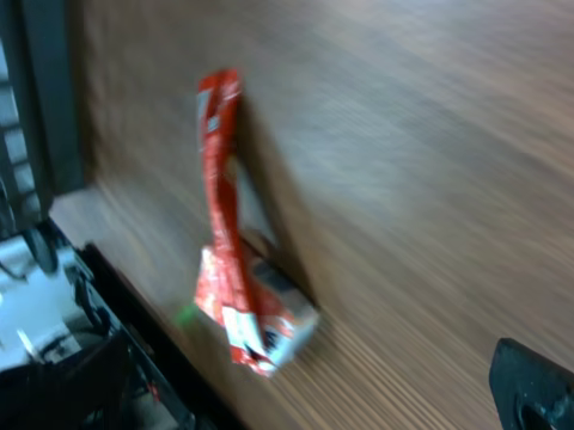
How far off is pixel <563, 145> from whoever took this picture? Answer: It's roughly 10.7 cm from the lens.
Which is nearer to the camera, would you say: pixel <527, 148> or pixel <244, 398>? Answer: It's pixel <527, 148>.
More than 8 cm between the camera and pixel <521, 281>? Write 1 for yes and 0 for no. Answer: 1
Compute the depth of pixel <84, 185> in camera coordinates. Answer: Estimated at 40.4 cm.
Looking at this photo, what's the depth of pixel <289, 131>? Answer: That's 18.0 cm.
Distance from camera to pixel <324, 292>: does it exceed 49 cm? Write 1 for yes and 0 for no. Answer: 0
